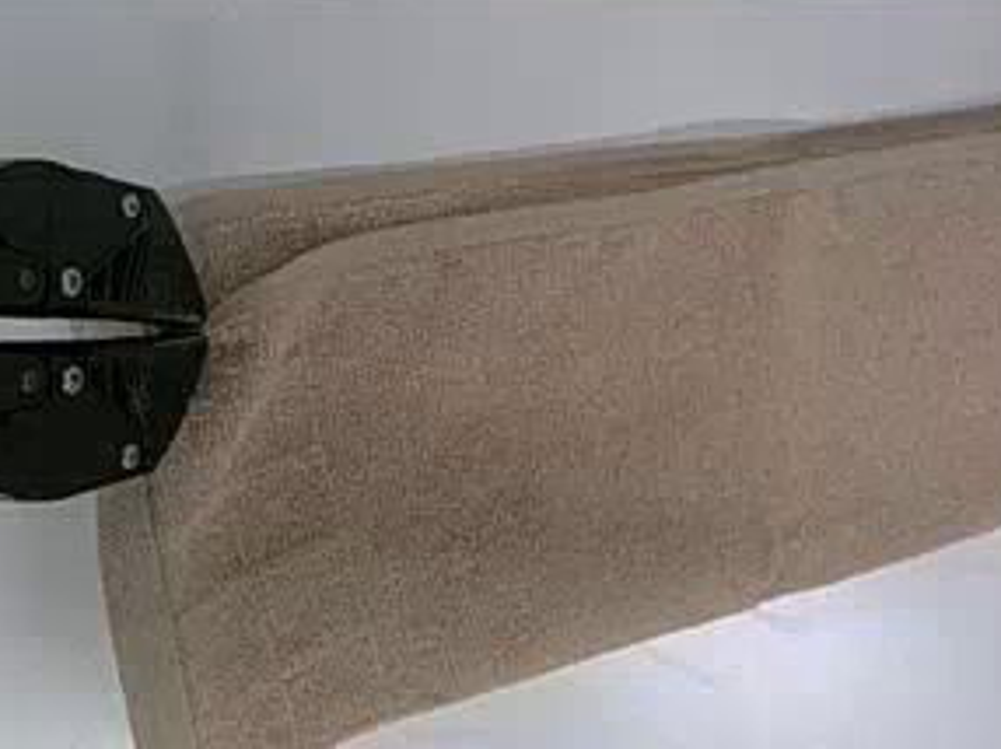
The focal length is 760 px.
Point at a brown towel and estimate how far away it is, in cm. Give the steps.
Position in the image: (582, 397)
Opposite edges: (625, 151), (678, 624)
Size in the image = √((678 − 625)² + (624 − 151)²) = 476 px
Actual size ≈ 16.7 cm
Distance from the camera = focal length × actual size ÷ size in the image = 760 × 16.7 ÷ 476 = 26.7 cm
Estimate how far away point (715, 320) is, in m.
0.260
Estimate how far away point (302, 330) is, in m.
0.217
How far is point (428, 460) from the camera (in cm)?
23.7
